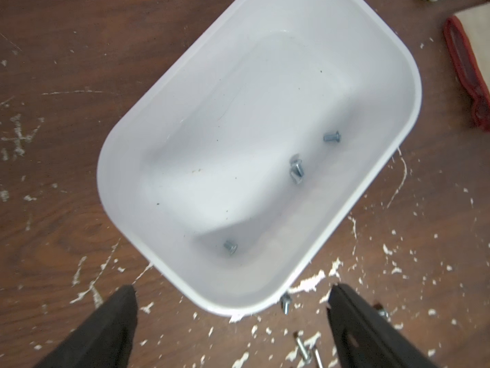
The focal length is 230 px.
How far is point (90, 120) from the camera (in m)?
0.220
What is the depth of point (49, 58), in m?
0.220
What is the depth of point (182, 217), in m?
0.220
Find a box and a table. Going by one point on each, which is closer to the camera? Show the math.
Box: at (396, 80), depth ~ 19.3 cm
Table: at (5, 16), depth ~ 21.8 cm
Comparison: 19.3 < 21.8
Closer: box
